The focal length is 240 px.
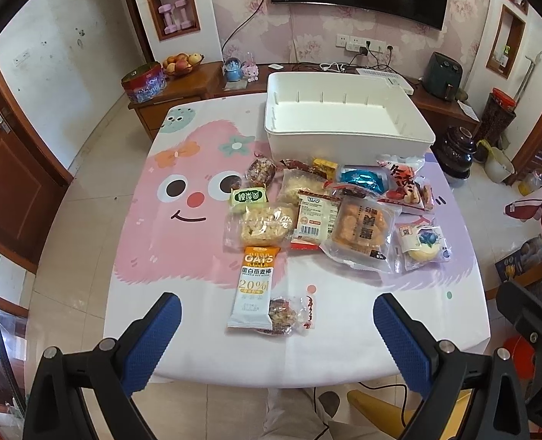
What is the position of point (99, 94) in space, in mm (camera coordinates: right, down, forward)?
(-1783, -1324, 1695)

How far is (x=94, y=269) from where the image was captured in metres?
1.087

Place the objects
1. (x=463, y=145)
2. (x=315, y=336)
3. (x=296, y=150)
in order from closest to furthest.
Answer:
(x=315, y=336) < (x=296, y=150) < (x=463, y=145)

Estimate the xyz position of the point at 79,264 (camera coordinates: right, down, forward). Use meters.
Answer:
(-1.210, 0.268, 1.105)

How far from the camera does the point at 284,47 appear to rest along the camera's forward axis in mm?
1230

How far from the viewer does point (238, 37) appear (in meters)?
1.172

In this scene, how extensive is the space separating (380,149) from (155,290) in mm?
447

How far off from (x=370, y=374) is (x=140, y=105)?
4.750ft

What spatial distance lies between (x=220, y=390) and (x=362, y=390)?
22.79 inches

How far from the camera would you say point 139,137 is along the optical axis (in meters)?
1.659

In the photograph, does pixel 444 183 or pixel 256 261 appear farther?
pixel 444 183

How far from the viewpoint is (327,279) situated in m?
0.320

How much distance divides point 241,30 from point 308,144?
1.342m

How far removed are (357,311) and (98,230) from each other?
5.062ft

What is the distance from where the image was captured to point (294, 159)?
408mm

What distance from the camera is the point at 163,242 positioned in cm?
37.3

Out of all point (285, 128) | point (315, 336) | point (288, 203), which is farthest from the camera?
point (285, 128)

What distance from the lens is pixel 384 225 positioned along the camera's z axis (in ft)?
1.017

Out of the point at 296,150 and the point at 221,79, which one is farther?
the point at 221,79

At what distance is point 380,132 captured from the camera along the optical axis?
0.471 m

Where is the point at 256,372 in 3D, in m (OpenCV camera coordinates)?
(-0.020, 0.200, 0.262)

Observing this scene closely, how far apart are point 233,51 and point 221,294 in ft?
5.136

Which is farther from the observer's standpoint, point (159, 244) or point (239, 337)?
point (159, 244)
